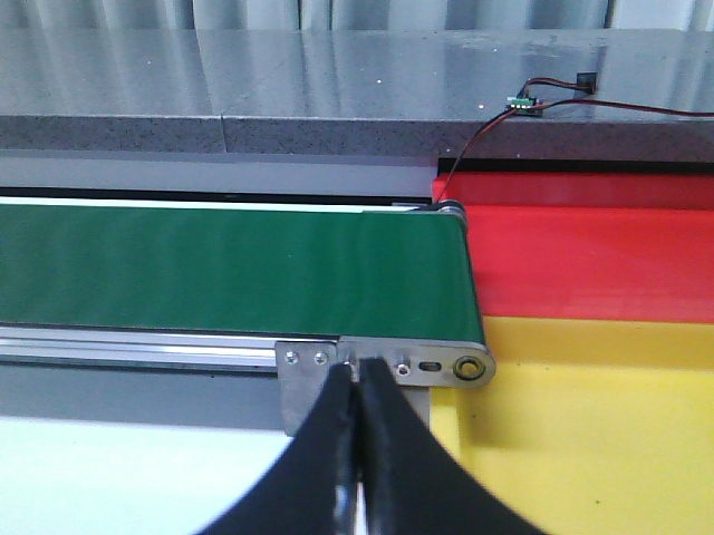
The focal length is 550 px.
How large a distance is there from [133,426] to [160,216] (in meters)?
0.16

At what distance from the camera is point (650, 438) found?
0.31m

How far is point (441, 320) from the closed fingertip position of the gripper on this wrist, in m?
0.19

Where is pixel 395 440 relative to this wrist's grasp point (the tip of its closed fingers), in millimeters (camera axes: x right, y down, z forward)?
(3, -4, -35)

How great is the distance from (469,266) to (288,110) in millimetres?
305

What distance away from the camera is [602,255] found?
48.4cm

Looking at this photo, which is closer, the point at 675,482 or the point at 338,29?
the point at 675,482

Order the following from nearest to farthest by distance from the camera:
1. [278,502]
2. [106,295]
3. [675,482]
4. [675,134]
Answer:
[278,502], [675,482], [106,295], [675,134]

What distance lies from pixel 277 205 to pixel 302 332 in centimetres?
32.5

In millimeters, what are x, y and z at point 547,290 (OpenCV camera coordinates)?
(154, 28, 438)

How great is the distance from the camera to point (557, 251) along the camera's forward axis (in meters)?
0.49

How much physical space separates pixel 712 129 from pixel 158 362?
1.680ft

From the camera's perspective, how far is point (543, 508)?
10.85 inches

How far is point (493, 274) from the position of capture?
0.46 meters

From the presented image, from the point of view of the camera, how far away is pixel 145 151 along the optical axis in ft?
1.91

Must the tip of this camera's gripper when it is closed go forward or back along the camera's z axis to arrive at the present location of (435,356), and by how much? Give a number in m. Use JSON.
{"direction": "forward", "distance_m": 0.166}

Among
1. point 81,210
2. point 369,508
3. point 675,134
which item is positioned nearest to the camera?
point 369,508

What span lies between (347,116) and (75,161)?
30.5cm

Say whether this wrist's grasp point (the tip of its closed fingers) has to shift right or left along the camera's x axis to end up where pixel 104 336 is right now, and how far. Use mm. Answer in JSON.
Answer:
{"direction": "left", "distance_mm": 138}

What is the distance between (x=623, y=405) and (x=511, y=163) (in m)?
0.29

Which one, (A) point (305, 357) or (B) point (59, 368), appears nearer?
(A) point (305, 357)

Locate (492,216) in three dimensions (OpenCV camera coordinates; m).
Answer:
(0.141, -0.038, 0.556)

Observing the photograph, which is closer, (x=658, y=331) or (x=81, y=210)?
(x=658, y=331)

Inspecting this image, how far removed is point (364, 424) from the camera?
90 millimetres

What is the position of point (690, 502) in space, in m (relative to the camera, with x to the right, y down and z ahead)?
(0.168, 0.124, 0.276)

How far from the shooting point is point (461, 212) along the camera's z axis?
419 millimetres

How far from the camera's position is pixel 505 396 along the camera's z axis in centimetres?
34.2
